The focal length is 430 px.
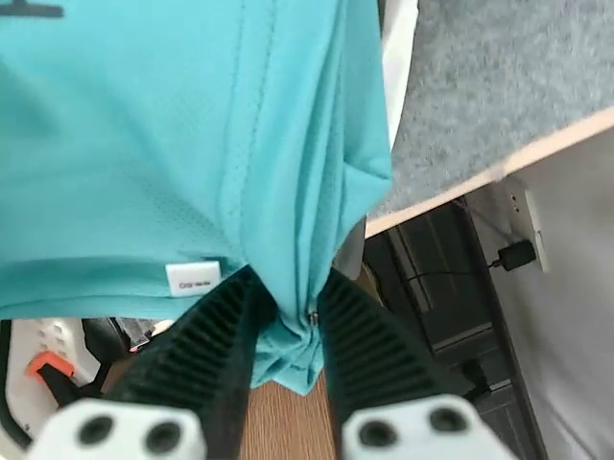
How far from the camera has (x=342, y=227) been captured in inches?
5.63

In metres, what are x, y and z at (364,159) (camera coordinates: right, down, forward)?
(0.022, -0.022, 0.152)

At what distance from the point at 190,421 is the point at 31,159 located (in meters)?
0.133

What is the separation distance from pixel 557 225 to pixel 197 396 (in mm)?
667

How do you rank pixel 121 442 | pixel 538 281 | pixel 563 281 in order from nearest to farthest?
pixel 121 442 < pixel 563 281 < pixel 538 281

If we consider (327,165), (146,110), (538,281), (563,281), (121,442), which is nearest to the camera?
(121,442)

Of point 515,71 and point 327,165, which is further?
point 515,71

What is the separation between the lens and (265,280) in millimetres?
132

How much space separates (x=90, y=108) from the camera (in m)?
0.155

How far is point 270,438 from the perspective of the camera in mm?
287

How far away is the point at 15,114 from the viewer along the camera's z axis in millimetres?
155

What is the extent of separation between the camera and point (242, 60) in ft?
0.424

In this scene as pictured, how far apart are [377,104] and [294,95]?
41 millimetres

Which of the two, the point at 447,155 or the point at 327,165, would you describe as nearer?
the point at 327,165

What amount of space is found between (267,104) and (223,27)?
0.086ft

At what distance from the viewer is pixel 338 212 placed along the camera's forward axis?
0.439 feet

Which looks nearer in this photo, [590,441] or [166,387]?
[166,387]

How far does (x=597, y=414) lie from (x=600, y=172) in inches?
19.63

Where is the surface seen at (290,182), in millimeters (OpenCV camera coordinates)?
(-3, -12, 125)

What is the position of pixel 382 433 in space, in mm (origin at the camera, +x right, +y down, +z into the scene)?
(14, 36, 75)

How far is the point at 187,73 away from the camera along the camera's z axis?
0.140 meters

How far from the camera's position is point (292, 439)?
0.284 metres

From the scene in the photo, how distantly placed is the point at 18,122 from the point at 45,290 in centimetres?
7.1
